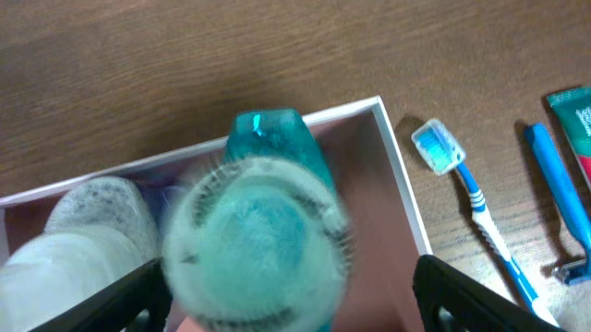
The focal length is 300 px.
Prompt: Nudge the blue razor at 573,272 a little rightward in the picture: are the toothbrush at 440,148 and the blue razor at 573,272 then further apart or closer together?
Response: Further apart

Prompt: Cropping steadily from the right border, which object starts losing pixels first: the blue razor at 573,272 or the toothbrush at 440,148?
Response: The blue razor

